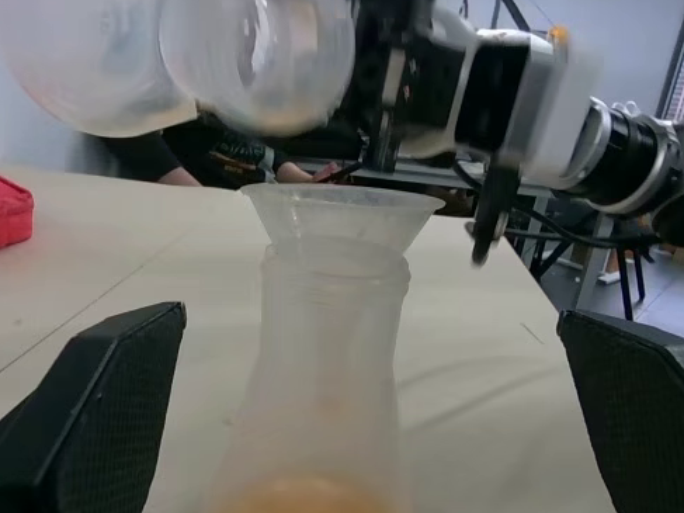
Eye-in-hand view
camera range to point x=659, y=333: 0.081 meters
point x=579, y=194 depth from viewpoint: 0.325 meters
spatial distance point x=510, y=108 to point x=489, y=398: 0.201 meters
point x=541, y=59 depth: 0.220 meters
Distance (point x=541, y=59, point x=441, y=412): 0.206 meters
